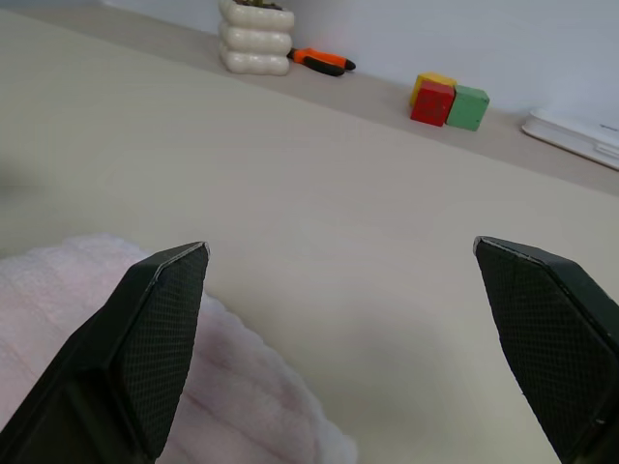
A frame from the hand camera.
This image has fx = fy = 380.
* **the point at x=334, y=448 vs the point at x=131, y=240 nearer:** point at x=334, y=448
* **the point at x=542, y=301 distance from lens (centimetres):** 7
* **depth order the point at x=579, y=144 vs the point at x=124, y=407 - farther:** point at x=579, y=144
